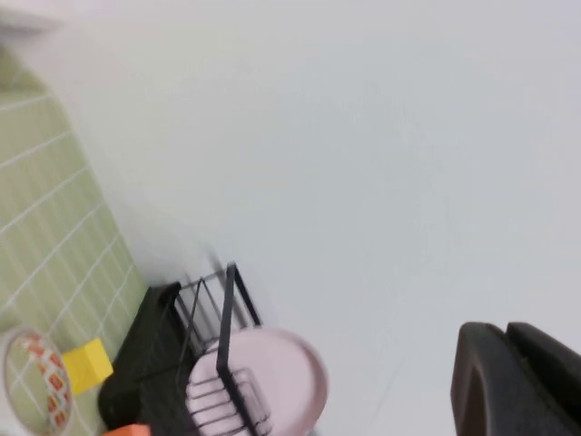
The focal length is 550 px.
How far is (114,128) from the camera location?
0.73m

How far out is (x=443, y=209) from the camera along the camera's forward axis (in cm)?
77.1

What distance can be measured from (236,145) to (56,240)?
267 mm

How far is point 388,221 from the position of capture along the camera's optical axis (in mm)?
775

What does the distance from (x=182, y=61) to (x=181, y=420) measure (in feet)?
1.45

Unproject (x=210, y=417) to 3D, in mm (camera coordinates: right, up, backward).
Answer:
(-95, -237, -680)

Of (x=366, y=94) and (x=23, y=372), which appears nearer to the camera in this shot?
(x=23, y=372)

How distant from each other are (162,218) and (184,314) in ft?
0.48

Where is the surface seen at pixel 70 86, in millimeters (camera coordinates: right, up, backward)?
(-277, 178, -708)

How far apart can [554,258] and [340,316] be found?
1.036 feet

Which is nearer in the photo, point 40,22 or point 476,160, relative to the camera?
point 40,22

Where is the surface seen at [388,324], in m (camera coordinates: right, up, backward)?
(0.153, -0.148, -0.823)

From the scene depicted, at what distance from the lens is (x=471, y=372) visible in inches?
3.92

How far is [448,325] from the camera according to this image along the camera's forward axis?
0.82 metres

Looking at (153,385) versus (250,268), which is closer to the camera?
(153,385)

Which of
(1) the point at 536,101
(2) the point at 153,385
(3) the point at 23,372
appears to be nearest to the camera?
(3) the point at 23,372

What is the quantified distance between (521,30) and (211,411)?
2.032ft

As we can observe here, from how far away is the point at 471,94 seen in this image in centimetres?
72.5

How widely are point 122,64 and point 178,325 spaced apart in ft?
1.16

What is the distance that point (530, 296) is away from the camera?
80.8cm

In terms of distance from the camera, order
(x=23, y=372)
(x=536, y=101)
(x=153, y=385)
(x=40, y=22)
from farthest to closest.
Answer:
1. (x=536, y=101)
2. (x=40, y=22)
3. (x=153, y=385)
4. (x=23, y=372)

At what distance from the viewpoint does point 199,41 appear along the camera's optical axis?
70.1 centimetres

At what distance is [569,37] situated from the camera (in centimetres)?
70.8
